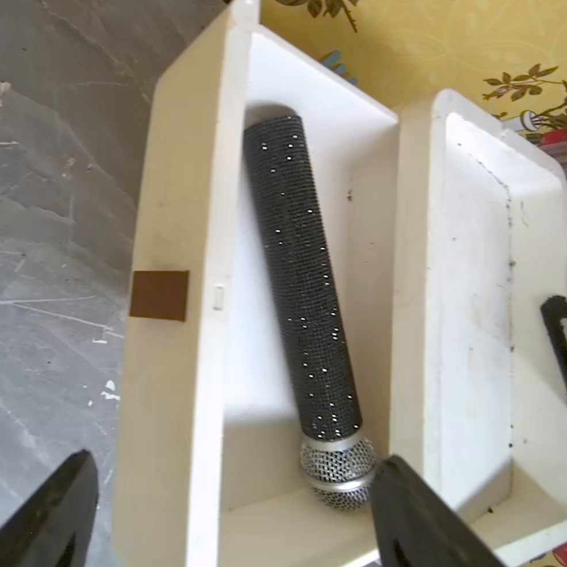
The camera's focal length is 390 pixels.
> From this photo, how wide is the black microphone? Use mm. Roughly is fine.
38
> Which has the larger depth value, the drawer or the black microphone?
black microphone
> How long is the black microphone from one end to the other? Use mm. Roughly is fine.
224
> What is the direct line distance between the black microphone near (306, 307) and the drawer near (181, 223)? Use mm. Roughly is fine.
100
